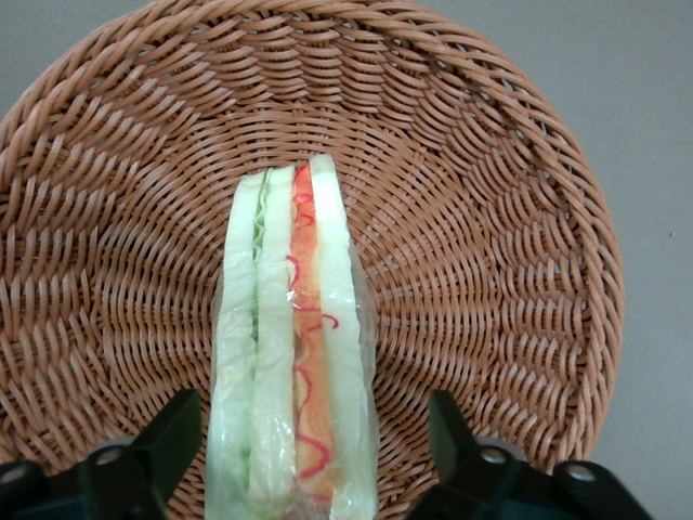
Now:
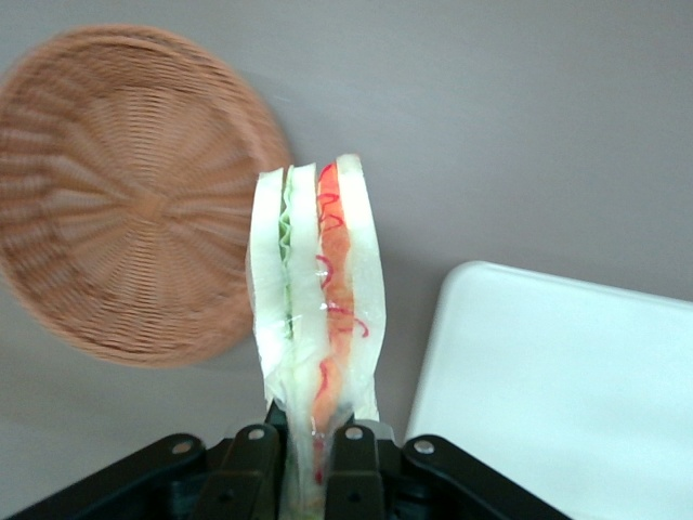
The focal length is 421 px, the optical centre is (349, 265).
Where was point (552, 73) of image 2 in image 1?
out of view
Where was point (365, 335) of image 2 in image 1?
moved
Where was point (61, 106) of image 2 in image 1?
[212, 96]
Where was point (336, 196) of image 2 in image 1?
moved
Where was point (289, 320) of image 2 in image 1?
moved
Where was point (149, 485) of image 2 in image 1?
on the gripper
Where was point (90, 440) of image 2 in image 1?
out of view
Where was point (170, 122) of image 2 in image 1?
[387, 192]
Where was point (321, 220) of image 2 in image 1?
moved
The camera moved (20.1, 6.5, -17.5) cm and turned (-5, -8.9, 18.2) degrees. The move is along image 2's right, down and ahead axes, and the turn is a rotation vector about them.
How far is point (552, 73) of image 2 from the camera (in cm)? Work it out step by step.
Match in image 1: out of view, so can't triangulate
Depth ≈ 36.6 cm
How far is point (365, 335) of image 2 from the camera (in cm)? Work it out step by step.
Match in image 1: it moved, so can't triangulate
Depth ≈ 14.5 cm
